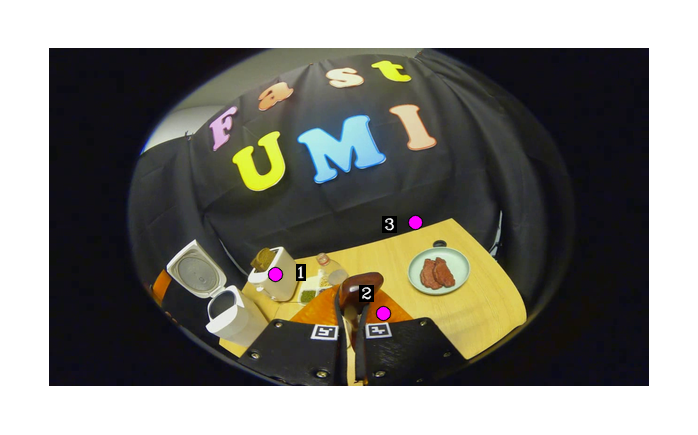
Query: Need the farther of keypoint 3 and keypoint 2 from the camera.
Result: Keypoint 3.
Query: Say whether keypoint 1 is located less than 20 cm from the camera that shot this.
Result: No.
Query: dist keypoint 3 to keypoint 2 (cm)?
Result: About 77.5 cm.
